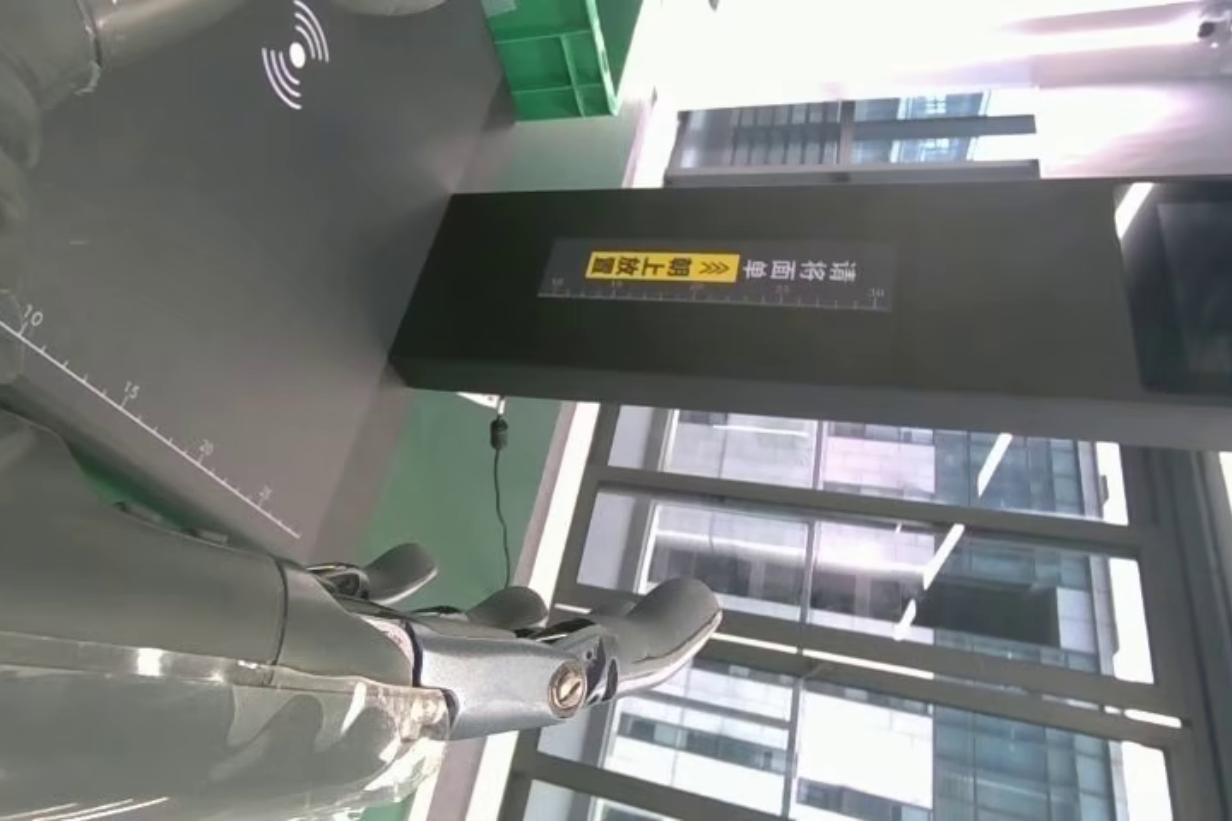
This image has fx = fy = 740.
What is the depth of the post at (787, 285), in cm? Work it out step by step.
Real size ≈ 42.4 cm
Edge pixels: (428, 258), (1131, 312)
Size in pixels = sqrt((1131 - 428)^2 + (312 - 258)^2) = 705 px
Depth = focal length * real size / size in pixels = 740 * 42.4 / 705 = 44.5 cm
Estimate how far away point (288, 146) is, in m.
0.397
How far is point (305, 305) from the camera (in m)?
0.418
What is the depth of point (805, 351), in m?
0.421
